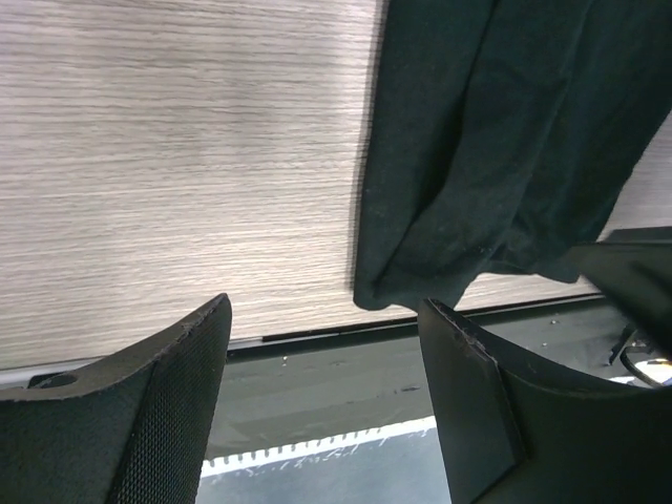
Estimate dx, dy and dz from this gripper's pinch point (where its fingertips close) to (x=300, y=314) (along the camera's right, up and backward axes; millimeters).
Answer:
(-20, -20, -114)

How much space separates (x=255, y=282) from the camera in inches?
9.42

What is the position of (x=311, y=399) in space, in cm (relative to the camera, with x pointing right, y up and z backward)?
(-1.9, -11.0, -31.1)

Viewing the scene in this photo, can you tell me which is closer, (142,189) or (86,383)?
(86,383)

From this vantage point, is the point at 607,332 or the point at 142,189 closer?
the point at 142,189

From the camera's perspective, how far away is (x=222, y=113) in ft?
0.598

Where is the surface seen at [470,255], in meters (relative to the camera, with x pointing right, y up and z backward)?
(0.080, -0.001, -0.247)

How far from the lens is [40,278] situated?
202 mm

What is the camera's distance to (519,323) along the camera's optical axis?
0.334 metres

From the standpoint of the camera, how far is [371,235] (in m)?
0.240

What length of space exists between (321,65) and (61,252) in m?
0.152

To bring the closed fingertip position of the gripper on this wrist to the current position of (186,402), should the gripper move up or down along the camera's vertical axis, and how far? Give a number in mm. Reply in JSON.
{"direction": "down", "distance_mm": 19}

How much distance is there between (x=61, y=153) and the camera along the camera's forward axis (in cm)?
17.3

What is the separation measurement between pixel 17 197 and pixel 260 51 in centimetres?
12.4

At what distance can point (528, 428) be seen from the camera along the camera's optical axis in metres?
0.070

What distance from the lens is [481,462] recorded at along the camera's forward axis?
0.301ft

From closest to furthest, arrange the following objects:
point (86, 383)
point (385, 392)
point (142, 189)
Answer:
point (86, 383) < point (142, 189) < point (385, 392)

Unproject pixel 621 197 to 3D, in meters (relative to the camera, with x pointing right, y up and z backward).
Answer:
(0.199, 0.039, -0.285)

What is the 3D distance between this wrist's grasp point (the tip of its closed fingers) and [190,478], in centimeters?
6.8

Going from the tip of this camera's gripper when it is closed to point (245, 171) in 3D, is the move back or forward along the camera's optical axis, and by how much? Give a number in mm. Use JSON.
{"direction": "forward", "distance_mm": 51}

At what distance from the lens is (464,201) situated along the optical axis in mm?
234

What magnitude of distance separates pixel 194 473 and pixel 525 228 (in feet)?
0.775

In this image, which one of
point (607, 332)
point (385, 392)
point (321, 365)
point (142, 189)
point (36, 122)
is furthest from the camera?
point (607, 332)

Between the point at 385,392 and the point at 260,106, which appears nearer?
the point at 260,106

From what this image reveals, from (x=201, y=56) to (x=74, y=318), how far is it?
15.3 cm

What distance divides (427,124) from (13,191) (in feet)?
0.636

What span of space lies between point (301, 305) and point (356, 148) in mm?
104
